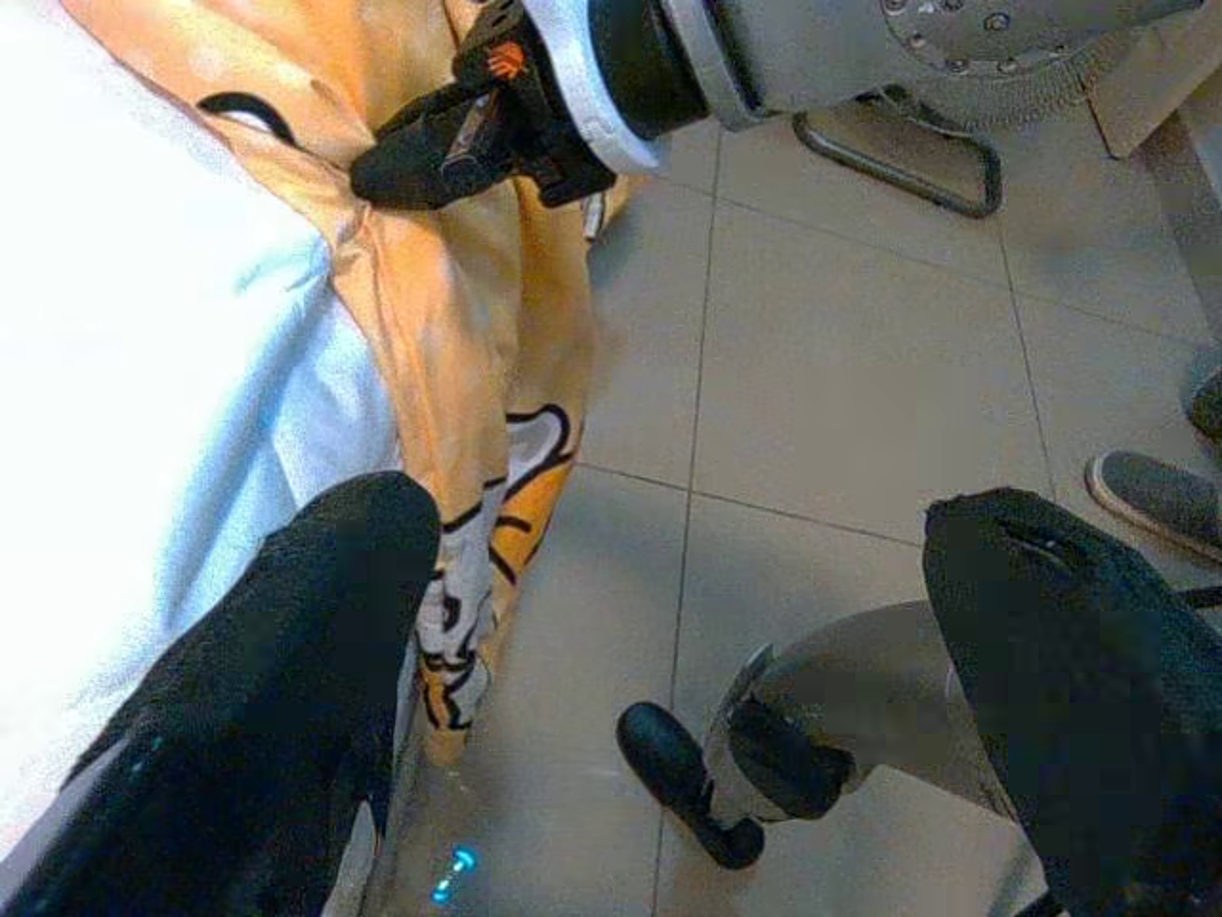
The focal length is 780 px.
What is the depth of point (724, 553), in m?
0.898
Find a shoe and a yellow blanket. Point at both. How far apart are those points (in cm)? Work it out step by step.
Shoe: pixel (1159, 497), depth ~ 104.9 cm
Yellow blanket: pixel (468, 295), depth ~ 30.5 cm
Gap in the image plane ~ 79.9 cm
Depth gap = 104.9 - 30.5 = 74.4 cm
Total distance = sqrt(gap in the image plane**2 + depth gap**2) = sqrt(79.9**2 + 74.4**2) = 109.2 cm
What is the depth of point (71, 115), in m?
0.243
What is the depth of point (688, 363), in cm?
100.2
